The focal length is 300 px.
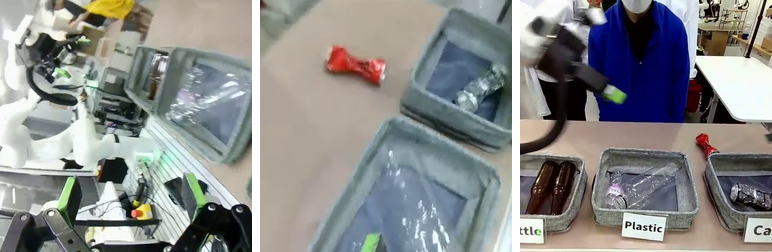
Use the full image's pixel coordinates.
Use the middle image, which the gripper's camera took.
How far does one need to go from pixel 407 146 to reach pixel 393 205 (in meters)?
0.107

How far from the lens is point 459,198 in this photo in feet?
1.675

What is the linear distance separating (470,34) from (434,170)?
0.374 meters

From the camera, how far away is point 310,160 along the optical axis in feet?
1.717

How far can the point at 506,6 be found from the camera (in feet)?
5.241

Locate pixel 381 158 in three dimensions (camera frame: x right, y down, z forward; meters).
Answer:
(-0.007, 0.055, 0.513)

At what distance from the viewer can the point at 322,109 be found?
0.581m

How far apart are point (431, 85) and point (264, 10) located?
1.932m

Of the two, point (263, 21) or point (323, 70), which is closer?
point (323, 70)

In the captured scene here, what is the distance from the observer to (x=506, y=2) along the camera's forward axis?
1.573 metres

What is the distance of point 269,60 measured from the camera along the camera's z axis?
0.633 meters

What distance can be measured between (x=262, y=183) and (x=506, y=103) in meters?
0.522

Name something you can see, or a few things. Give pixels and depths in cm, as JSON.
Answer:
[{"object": "Plastic basket", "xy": [351, 192], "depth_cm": 45.7}]

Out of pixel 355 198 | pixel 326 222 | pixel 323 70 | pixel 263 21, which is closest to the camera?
pixel 326 222

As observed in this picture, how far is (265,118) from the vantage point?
1.829 ft

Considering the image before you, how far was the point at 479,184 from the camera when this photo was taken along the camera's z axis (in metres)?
0.501

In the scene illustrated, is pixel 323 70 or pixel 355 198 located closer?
pixel 355 198

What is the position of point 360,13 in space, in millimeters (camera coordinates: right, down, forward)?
(-70, -290, 744)
